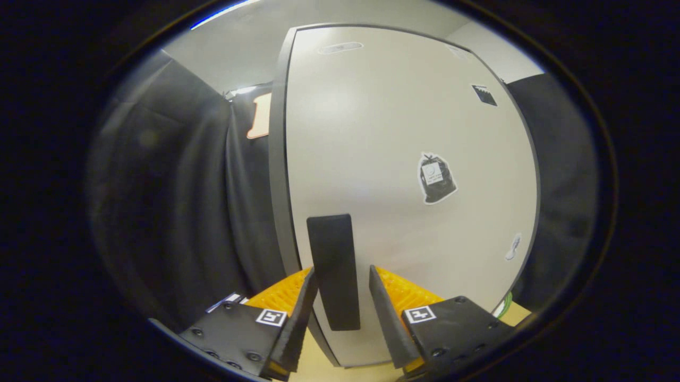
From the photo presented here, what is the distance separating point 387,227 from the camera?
0.490 feet

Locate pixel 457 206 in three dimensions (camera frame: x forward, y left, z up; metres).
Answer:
(0.150, -0.115, -0.010)

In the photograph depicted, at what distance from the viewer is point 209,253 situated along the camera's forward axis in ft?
1.724

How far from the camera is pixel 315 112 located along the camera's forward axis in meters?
0.146

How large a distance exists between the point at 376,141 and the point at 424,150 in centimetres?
4.7

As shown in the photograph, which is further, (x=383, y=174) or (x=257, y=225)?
(x=257, y=225)

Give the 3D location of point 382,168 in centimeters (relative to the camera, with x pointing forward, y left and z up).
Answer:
(14.8, -3.4, 2.9)

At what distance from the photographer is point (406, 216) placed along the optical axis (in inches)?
5.85

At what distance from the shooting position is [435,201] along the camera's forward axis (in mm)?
149

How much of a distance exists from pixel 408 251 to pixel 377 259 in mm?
31

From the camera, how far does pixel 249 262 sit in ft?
2.083

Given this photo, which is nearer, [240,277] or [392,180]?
[392,180]

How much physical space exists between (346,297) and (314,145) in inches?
6.36

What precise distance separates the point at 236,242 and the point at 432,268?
0.756 metres

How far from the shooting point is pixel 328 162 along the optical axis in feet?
0.491

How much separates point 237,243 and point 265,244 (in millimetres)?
140

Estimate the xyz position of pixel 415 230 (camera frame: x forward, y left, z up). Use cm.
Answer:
(14.9, -6.6, -3.5)

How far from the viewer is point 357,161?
0.489 feet

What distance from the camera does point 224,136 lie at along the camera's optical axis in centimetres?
66.7

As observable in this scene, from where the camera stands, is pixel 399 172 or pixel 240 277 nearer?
pixel 399 172

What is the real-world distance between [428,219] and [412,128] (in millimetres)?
101
